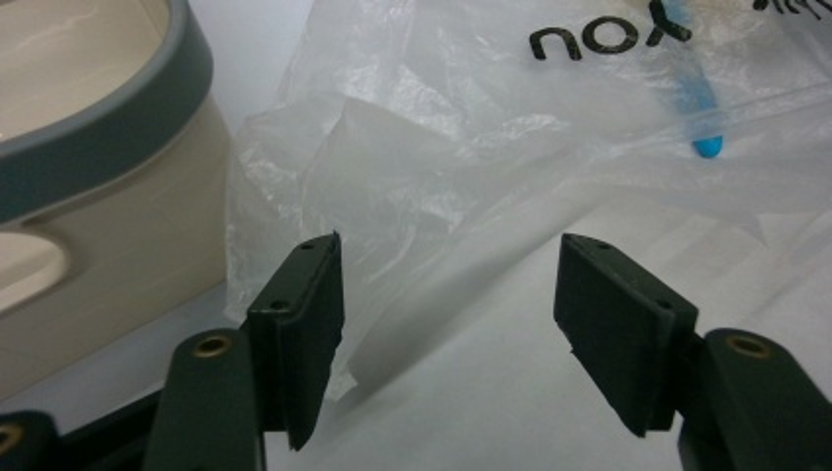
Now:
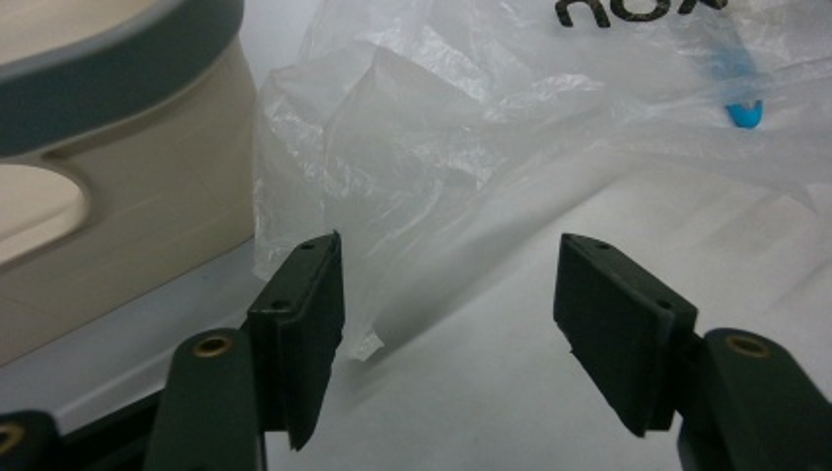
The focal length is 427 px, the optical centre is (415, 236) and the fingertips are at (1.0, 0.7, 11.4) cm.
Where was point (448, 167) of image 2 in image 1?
[421, 212]
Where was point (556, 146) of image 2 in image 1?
[525, 186]
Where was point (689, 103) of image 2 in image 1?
[651, 141]
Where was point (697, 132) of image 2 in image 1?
[659, 164]
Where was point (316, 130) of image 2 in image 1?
[290, 175]
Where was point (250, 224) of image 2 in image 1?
[221, 268]
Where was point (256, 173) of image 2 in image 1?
[228, 218]
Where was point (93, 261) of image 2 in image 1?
[76, 308]
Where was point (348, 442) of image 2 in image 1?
out of view
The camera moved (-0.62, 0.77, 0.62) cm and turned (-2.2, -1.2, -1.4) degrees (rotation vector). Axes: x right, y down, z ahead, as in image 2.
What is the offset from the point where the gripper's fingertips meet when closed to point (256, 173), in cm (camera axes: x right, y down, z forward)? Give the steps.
Match in image 1: (228, 218)
Lens distortion: small
With the camera's turn undone = (228, 218) rotated by (2.2, 1.2, 1.4) degrees = (239, 197)
Disparity in y = 197 − 173 = 24 px
Pixels from centre = 197 − 236 = -39 px
Depth = (focal length × move down − pixels from centre × move ahead) / disparity = (427 × 0.77 − (-39) × 0.62) / 24 = (328.79 − (-24.18)) / 24 = 352.97 / 24 = 14.7 cm
Right of the camera = (x − centre x) × depth / focal length = (256 − 415) × 14.7 / 427 = -5.5 cm
Down from the camera = (y − centre y) × depth / focal length = (173 − 236) × 14.7 / 427 = -2.2 cm
From the fingertips = (right, down, depth) − fingertips = (-5.5, -2.2, 14.7) − (1.0, 0.7, 11.4) = (-6.5, -2.9, 3.3) cm
Between the fingers? no
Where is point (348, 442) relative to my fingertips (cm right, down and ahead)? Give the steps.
Match in image 1: out of view, so can't triangulate
Depth ≈ 12.8 cm
Right of the camera = (x − centre x) × depth / focal length = (348 − 415) × 12.8 / 427 = -2.0 cm
Down from the camera = (y − centre y) × depth / focal length = (442 − 236) × 12.8 / 427 = 6.2 cm
From the fingertips = (right, down, depth) − fingertips = (-2.0, 6.2, 12.8) − (1.0, 0.7, 11.4) = (-3.0, 5.5, 1.4) cm
Between the fingers? no
